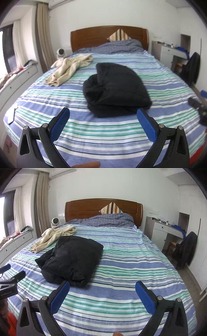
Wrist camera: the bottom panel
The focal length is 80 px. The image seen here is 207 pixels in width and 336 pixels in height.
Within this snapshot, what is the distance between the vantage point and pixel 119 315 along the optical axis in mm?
206

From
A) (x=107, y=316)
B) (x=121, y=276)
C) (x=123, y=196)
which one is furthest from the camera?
(x=123, y=196)

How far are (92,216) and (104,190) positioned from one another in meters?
0.720

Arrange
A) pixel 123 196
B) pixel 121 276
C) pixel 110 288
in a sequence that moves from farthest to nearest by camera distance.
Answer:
pixel 123 196, pixel 121 276, pixel 110 288

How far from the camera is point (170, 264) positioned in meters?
0.508

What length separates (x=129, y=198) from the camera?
1.369 m

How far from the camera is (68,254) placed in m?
0.303

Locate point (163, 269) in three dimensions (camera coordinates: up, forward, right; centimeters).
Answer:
(-7.9, 41.1, 39.8)

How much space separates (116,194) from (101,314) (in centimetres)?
198.6

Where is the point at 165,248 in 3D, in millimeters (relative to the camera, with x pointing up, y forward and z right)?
(208, 1540, 1559)

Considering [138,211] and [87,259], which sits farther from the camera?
[138,211]

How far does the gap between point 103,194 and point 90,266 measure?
1.812 metres

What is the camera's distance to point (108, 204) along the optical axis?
143.8cm

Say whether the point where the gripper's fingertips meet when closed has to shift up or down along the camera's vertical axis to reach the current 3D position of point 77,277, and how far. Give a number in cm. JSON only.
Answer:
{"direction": "down", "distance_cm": 3.3}

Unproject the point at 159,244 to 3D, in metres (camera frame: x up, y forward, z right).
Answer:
(0.288, 1.447, 1.268)

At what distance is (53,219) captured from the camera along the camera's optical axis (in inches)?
64.58

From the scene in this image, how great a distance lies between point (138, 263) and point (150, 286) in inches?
7.31

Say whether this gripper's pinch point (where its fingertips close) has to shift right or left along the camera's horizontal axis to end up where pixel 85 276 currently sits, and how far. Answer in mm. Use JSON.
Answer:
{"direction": "left", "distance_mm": 58}

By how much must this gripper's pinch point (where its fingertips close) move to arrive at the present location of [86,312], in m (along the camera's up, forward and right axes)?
(-0.144, 0.081, -0.052)

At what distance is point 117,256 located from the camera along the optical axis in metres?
0.525

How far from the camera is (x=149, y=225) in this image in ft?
4.862

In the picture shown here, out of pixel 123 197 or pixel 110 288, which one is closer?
pixel 110 288

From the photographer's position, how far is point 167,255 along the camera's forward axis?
4.943ft

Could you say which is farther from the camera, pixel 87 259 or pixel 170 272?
pixel 170 272

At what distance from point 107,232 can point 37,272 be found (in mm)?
921

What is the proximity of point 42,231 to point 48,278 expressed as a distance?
82.73 inches

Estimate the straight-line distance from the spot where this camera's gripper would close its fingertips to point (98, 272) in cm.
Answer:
25.6
